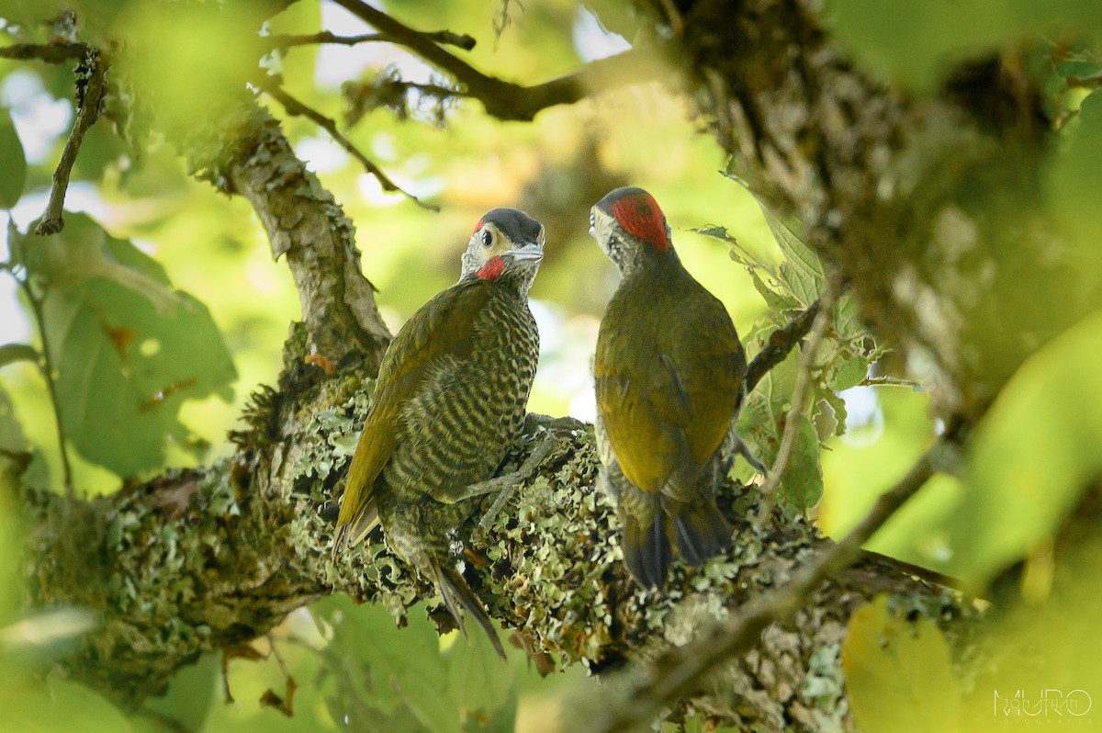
How wide is the green leaf at (122,346), so I know how far to open the claw?
1. 12.2 cm
2. 20.6 cm
3. 7.2 cm
4. 34.7 cm
Answer: 3
The green leaf at (122,346) — depth?
1. 36.3 cm
2. 58.0 cm
3. 92.6 cm
Answer: 2
